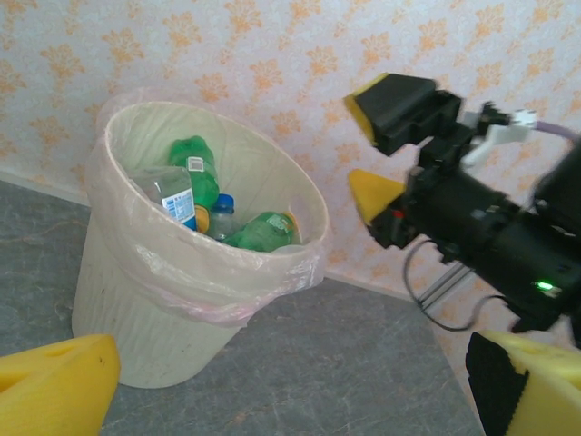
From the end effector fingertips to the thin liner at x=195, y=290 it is 24.4 cm.
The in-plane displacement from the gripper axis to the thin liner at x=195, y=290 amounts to 8.6 cm to the left and 12.6 cm down.
